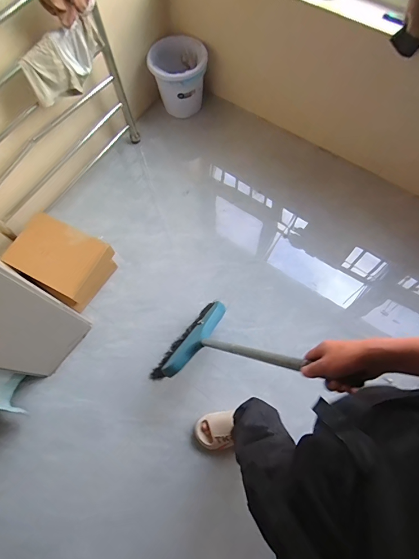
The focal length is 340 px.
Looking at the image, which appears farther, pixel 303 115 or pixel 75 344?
pixel 303 115

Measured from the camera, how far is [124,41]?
1.523 m

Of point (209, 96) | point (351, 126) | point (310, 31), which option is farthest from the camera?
point (209, 96)

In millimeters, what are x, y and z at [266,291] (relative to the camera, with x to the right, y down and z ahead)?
(241, 49, 1420)

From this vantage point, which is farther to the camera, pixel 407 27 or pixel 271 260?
pixel 271 260

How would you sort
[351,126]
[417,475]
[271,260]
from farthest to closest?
[271,260] > [351,126] > [417,475]

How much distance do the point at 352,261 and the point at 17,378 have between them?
6.390 feet

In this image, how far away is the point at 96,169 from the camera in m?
1.702

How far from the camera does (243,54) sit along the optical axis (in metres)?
1.425

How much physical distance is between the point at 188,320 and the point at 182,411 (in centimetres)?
33.7

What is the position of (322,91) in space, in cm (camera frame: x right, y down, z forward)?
(46.2, -76.8, 137.6)

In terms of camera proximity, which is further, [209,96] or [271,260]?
[271,260]

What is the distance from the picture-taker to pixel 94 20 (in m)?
1.120

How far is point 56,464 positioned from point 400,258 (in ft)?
5.906

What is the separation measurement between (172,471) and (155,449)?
9.5 centimetres

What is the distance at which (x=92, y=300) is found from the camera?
138.4 cm

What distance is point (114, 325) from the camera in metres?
1.382

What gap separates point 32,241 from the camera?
1.303 meters

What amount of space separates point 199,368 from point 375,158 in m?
1.169

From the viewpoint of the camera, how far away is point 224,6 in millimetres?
1298

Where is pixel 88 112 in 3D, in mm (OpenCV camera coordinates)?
(-521, -721, 1452)

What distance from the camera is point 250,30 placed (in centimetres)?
131.7

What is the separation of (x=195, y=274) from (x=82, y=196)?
722 mm
